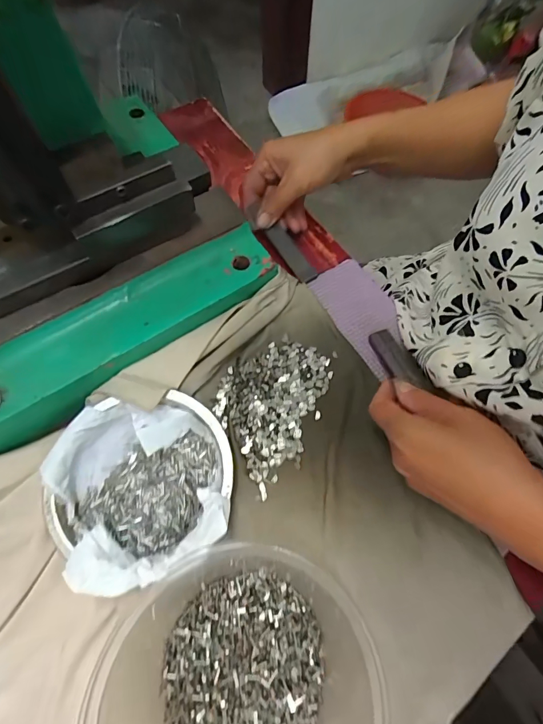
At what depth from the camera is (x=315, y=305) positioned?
14.08 inches

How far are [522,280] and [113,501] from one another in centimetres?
31.3

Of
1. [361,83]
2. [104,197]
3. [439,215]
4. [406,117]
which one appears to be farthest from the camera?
[361,83]

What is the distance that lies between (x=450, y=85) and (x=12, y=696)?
84.15 inches

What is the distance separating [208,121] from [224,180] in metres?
0.088

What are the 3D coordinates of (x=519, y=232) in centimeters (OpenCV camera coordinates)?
(15.5, -8.1, 22.7)

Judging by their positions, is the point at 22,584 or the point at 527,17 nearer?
the point at 22,584

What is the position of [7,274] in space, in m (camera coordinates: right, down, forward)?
(-0.180, -0.061, 0.276)

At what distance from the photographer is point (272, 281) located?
328 millimetres

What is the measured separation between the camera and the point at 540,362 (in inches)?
8.34

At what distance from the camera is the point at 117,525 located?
293 millimetres

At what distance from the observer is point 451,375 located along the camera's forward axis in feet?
0.885

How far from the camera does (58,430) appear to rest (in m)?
0.308

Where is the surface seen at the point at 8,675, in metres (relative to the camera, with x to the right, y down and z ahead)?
(-0.161, 0.192, 0.268)

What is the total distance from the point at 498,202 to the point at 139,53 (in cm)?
108.7

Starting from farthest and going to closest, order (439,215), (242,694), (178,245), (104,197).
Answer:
(439,215) > (178,245) > (104,197) > (242,694)

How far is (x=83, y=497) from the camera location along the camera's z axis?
0.986ft

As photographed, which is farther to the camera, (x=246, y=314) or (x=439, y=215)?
(x=439, y=215)

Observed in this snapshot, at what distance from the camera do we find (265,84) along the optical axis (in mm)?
1896

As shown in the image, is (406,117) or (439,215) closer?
(406,117)

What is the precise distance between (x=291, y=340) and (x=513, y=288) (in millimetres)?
177

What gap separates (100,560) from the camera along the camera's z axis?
0.863ft

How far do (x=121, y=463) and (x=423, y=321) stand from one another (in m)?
0.286
